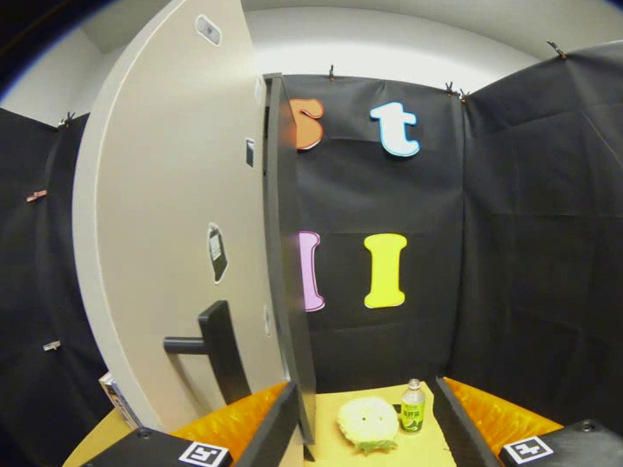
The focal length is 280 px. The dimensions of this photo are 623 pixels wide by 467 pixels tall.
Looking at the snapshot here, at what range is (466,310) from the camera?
0.985 meters

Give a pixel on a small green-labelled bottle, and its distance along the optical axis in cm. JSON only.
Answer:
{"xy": [412, 409], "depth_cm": 58.3}

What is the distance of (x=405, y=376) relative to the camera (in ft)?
3.350

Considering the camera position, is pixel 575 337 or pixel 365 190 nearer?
pixel 575 337

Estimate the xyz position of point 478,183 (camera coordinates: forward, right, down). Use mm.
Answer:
(960, 630, -243)

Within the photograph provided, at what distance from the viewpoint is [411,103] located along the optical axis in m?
1.021

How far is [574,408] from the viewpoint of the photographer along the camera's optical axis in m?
0.408

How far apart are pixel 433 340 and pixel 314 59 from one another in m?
1.472

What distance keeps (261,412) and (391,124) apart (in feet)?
3.723

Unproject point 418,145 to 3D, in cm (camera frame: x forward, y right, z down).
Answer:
(102.1, 39.8, -40.9)

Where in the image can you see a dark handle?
(216, 349)

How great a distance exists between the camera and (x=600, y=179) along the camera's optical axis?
0.464 m

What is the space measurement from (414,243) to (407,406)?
0.668 metres

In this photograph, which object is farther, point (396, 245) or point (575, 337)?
point (396, 245)

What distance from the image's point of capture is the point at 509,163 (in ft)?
2.631

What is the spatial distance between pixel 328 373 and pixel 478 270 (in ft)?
2.535

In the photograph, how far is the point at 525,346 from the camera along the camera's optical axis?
2.214 feet

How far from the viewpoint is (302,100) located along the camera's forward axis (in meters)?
1.019
